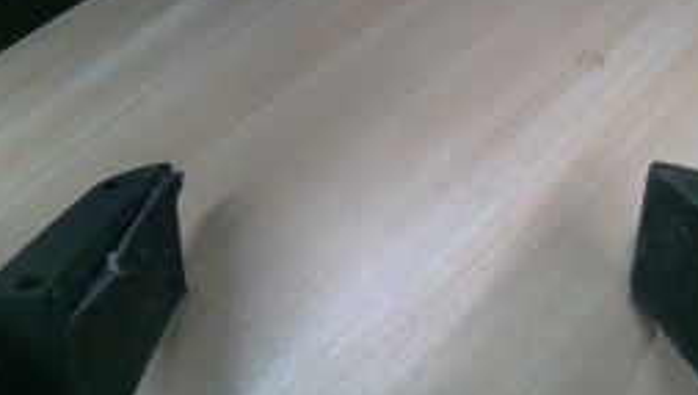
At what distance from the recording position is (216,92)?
121 mm

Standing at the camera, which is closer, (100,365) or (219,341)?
(100,365)

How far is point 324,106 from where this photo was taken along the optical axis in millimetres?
119

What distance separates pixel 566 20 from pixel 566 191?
42 mm

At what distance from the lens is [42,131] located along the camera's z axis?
0.384ft

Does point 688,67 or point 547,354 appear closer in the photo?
point 547,354

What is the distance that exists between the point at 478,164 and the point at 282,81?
43 millimetres

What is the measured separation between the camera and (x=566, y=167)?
11.4 centimetres

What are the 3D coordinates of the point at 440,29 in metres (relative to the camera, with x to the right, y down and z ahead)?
(0.020, -0.037, 0.128)

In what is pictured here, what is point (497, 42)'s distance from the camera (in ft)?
0.415

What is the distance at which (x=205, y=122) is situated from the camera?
0.118m

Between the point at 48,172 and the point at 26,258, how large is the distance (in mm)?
52

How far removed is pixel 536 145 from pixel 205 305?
68 millimetres

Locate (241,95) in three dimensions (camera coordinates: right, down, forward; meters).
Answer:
(-0.022, -0.021, 0.121)

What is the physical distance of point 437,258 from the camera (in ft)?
0.349

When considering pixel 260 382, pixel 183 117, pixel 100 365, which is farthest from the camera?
pixel 183 117

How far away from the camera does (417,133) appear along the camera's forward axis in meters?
0.117

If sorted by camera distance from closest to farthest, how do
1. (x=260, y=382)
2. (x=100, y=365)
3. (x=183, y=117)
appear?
(x=100, y=365), (x=260, y=382), (x=183, y=117)

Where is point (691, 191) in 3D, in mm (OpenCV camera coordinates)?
(43, -1, 75)

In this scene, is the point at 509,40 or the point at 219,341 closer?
the point at 219,341

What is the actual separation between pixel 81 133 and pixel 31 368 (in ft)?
0.213

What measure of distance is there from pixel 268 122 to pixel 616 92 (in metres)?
0.071

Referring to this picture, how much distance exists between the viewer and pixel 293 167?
0.373ft
